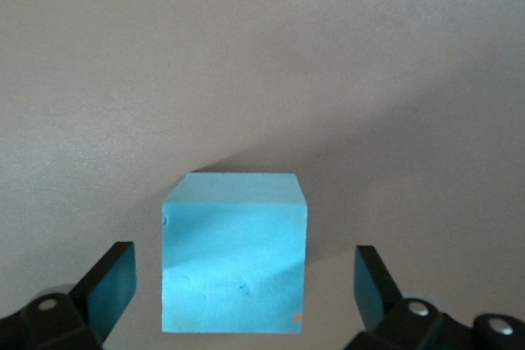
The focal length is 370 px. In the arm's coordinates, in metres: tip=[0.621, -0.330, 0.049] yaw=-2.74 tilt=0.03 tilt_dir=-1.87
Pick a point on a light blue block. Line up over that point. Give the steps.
Light blue block: pixel (234, 227)
Spot straight below the gripper: (245, 264)
Error right in the image ≈ -0.003 m
Error up in the image ≈ 0.020 m
Image right, in the arm's axes = (cos(yaw), sin(yaw)) = (cos(-2.74), sin(-2.74)) = (-0.920, -0.391)
Image up, in the arm's axes = (-sin(yaw), cos(yaw)) = (0.391, -0.920)
Move = error right × image right + error up × image up = -0.003 × (-0.920, -0.391) + 0.020 × (0.391, -0.920) = (0.011, -0.017) m
Target = tip + move = (0.621, -0.330) + (0.011, -0.017) = (0.632, -0.347) m
Length of the move = √(0.011² + (-0.017)²) = 0.02025 m
Already lined up (within 0.02 m)? 0.02025 ≥ 0.02, so no
